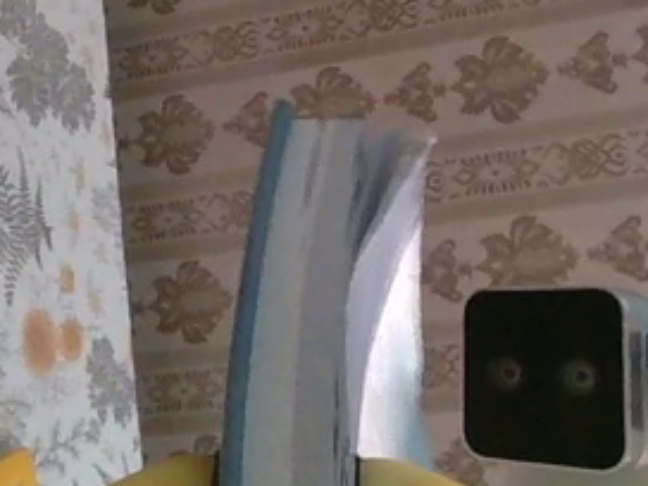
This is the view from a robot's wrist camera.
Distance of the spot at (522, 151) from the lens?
71.7 centimeters
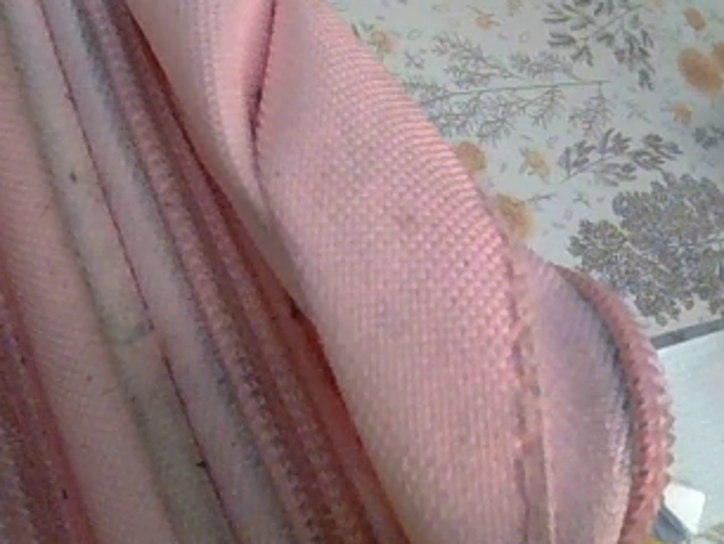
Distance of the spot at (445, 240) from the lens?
8.1 centimeters
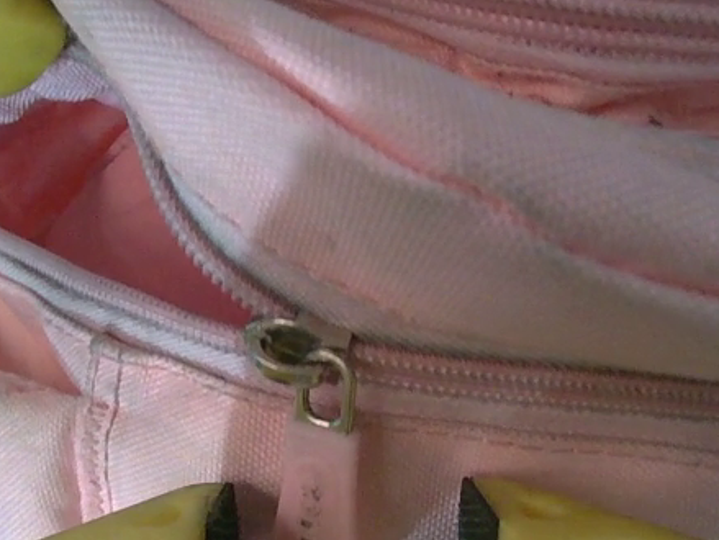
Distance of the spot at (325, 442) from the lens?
8.1 centimeters
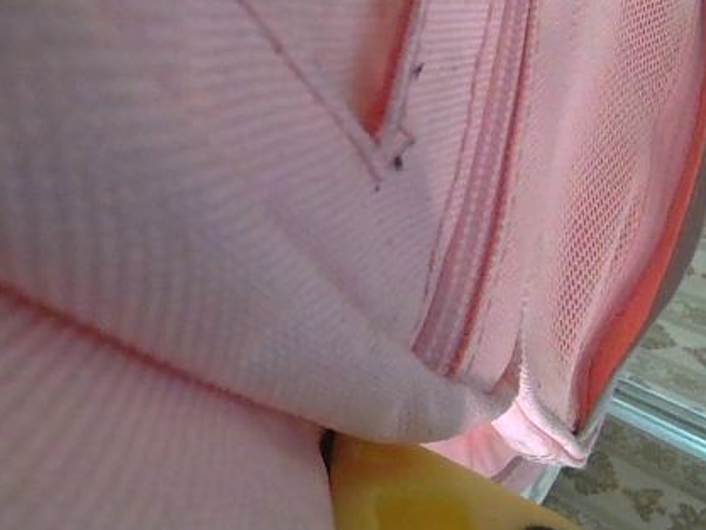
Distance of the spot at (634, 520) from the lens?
89.2 centimeters
